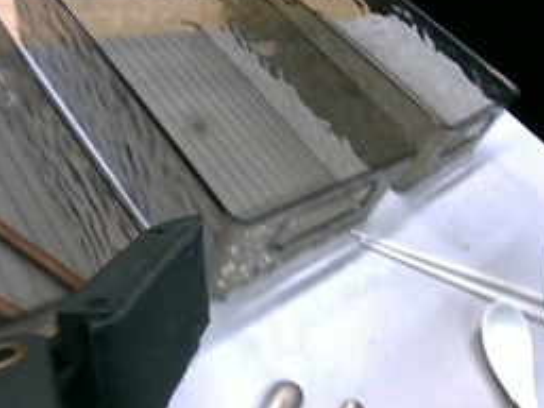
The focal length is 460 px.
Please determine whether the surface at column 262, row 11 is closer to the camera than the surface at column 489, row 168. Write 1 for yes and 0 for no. 1
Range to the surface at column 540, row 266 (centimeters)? 37.9
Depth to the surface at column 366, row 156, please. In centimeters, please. 33.5
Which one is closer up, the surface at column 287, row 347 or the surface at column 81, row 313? surface at column 81, row 313
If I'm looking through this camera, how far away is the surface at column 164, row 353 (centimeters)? 8.2
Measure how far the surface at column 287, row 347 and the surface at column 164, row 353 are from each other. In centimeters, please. 19.6
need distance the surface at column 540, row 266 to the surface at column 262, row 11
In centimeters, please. 32.4
